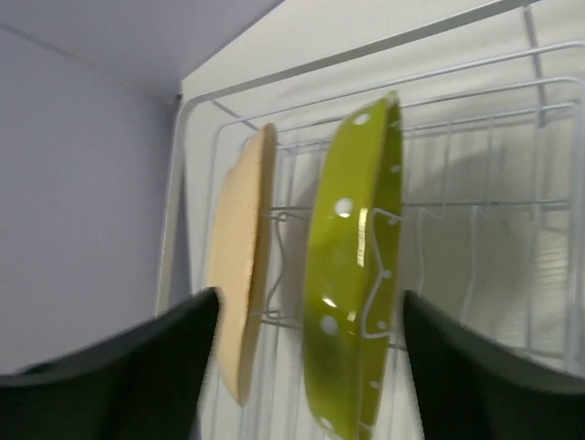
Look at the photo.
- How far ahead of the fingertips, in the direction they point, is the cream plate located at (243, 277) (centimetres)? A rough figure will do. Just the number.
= 4
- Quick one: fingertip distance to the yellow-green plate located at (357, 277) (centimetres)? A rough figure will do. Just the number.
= 2
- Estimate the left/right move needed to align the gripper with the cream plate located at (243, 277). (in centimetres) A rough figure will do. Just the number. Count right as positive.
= -4
